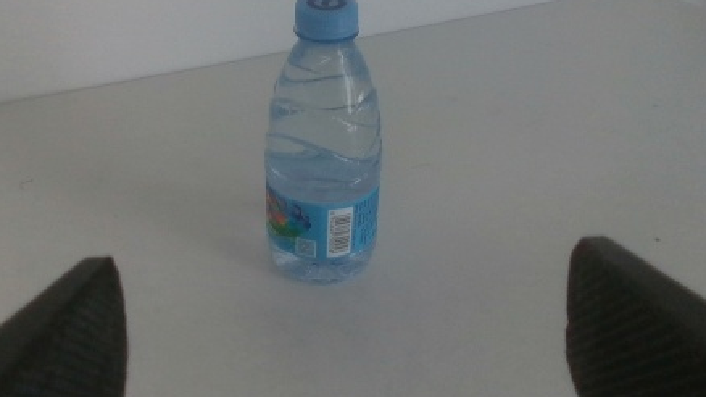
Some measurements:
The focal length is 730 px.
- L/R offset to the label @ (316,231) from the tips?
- Left 0.4 in.
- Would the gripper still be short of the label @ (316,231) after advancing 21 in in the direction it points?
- No.
